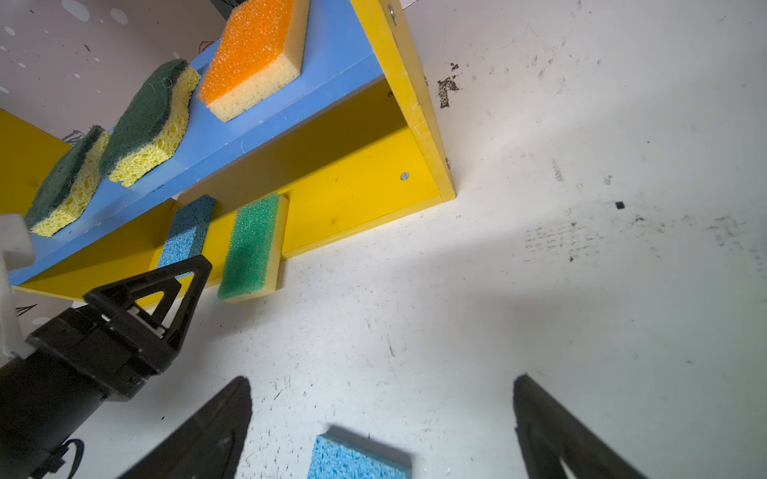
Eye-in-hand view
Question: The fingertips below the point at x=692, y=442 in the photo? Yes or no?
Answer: No.

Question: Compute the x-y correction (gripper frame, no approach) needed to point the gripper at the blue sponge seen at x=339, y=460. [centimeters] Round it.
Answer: 3 cm left, then 13 cm down.

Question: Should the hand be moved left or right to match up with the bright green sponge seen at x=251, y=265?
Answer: Left.

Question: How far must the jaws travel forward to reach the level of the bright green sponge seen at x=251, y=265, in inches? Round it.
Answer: 8 in.

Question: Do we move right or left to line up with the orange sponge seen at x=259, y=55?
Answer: Left.

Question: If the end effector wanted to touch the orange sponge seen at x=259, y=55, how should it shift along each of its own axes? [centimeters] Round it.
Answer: 7 cm left, then 10 cm up, then 13 cm forward.

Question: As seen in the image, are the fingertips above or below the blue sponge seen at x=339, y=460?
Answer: Above.

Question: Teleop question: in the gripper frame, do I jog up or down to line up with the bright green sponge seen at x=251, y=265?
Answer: Down.

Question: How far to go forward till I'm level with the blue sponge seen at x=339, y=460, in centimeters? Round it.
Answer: 4 cm.

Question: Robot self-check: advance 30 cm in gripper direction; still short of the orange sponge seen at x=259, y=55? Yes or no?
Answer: No.

